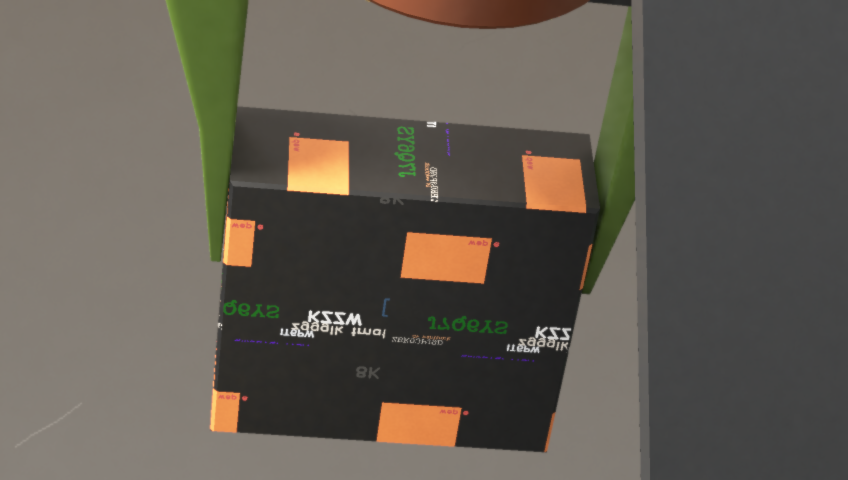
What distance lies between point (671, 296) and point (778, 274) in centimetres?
1.7

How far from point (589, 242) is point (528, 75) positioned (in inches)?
17.87

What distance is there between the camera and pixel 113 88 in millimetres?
939

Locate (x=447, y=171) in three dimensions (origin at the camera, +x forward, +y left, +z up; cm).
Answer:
(47.3, -0.5, 1.5)

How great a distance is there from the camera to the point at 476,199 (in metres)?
0.47

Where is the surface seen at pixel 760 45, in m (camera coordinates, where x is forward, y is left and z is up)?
(0.305, -0.047, 0.027)

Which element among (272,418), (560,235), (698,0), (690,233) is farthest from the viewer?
(272,418)

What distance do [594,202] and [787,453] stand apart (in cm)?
12.1

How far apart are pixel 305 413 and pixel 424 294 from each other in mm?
45

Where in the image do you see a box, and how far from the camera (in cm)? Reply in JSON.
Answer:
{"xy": [400, 279], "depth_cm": 47.9}

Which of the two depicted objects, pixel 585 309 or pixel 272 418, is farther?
pixel 585 309

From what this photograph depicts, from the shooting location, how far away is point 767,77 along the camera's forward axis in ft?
1.01

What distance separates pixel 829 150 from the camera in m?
0.32

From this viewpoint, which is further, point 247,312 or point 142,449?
point 142,449

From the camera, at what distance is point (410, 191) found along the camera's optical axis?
0.47 metres

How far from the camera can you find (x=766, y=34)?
30.4 cm

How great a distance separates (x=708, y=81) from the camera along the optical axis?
30.8cm

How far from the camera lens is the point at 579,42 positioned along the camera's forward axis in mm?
937
